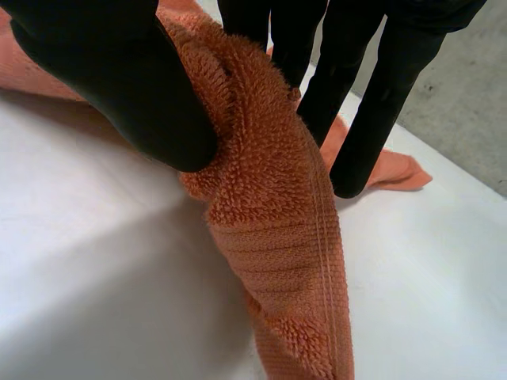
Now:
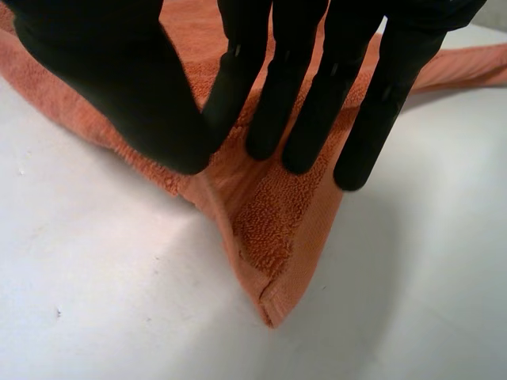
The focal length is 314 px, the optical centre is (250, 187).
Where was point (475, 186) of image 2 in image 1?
[458, 336]
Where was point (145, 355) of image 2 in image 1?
out of view
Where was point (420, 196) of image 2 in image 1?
[418, 346]
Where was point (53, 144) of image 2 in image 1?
[15, 220]
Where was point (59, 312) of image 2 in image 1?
out of view
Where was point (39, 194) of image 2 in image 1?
out of view
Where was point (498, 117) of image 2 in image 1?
[459, 252]
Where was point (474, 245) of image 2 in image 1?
out of view
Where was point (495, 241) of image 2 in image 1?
out of view
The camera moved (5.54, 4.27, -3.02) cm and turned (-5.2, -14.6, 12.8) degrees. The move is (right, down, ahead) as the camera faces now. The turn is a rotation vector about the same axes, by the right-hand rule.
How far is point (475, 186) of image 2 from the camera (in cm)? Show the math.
In image 1: (458, 336)
Lens distortion: small
With the camera's turn undone = (458, 336) rotated by (5.2, 14.6, -12.8) degrees = (623, 266)
Shift in x = 623 - 475 = 148 px
Pixels from centre = 623 - 250 = 373 px
Depth = (focal length * move right - pixels from centre * move ahead) / shift = (314 * 5.54 - 373 * (-3.02)) / 148 = (1739.56 - (-1126.46)) / 148 = 2866.02 / 148 = 19.4 cm
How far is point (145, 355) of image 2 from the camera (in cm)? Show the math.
In image 1: out of view, so can't triangulate
Depth: about 11.2 cm
